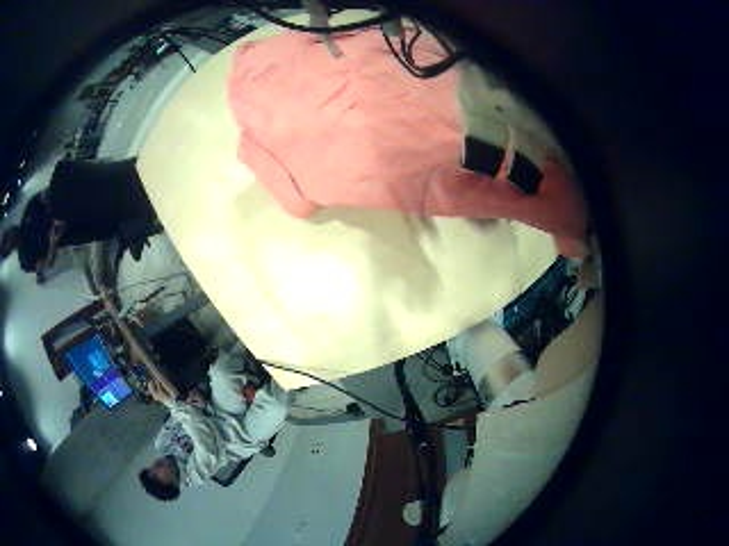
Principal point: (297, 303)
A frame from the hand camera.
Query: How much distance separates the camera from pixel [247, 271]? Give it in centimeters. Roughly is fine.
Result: 29
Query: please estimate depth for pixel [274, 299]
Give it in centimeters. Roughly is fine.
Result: 29
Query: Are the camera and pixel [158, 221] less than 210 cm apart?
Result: Yes.
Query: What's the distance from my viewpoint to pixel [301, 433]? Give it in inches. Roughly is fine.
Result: 64
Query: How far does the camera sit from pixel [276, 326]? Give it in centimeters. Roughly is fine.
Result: 32
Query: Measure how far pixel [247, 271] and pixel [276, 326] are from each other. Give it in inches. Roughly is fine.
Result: 5
